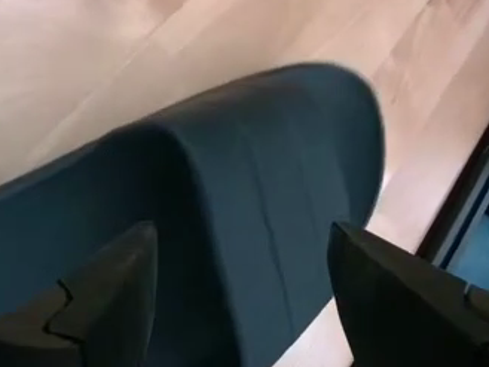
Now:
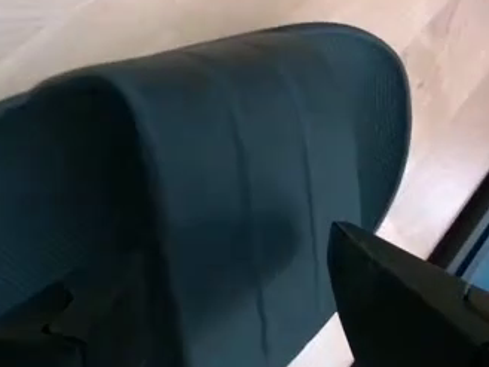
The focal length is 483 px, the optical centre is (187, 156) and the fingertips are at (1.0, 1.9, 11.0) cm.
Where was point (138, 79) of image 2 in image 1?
[183, 126]
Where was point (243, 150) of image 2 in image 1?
[254, 170]
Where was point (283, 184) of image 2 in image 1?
[289, 197]
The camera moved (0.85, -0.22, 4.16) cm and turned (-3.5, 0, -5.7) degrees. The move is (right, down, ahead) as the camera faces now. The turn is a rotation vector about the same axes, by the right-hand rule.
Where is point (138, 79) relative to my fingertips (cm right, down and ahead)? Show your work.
In image 1: (183, 126)
Lens distortion: small
With the camera's turn undone = (183, 126) rotated by (3.5, 0, 5.7) degrees = (187, 96)
Disparity in x = 187 - 138 = 49 px
Pixels from centre = 187 - 187 = 0 px
Depth = (focal length * move right - pixels from centre * move ahead) / disparity = (483 * 0.85 - 0 * 4.16) / 49 = (410.55 - 0) / 49 = 410.55 / 49 = 8.4 cm
Right of the camera = (x - centre x) * depth / focal length = (138 - 187) * 8.4 / 483 = -0.9 cm
Down from the camera = (y - centre y) * depth / focal length = (79 - 156) * 8.4 / 483 = -1.3 cm
From the fingertips = (right, down, depth) - fingertips = (-0.9, -1.3, 8.4) - (1.0, 1.9, 11.0) = (-1.9, -3.2, -2.6) cm
Would the fingertips close on that exact spot? no
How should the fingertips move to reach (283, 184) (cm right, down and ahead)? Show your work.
In image 1: (289, 197)
Lens distortion: small
With the camera's turn undone = (289, 197) rotated by (3.5, 0, 5.7) degrees = (286, 177)
Disparity in y = 177 - 184 = -7 px, too small to triangulate
Depth by eye: about 10.9 cm
Right of the camera = (x - centre x) * depth / focal length = (283 - 187) * 10.9 / 483 = 2.2 cm
Down from the camera = (y - centre y) * depth / focal length = (184 - 156) * 10.9 / 483 = 0.6 cm
From the fingertips = (right, down, depth) - fingertips = (2.2, 0.6, 10.9) - (1.0, 1.9, 11.0) = (1.2, -1.3, -0.1) cm
Would the fingertips close on that exact spot? maybe
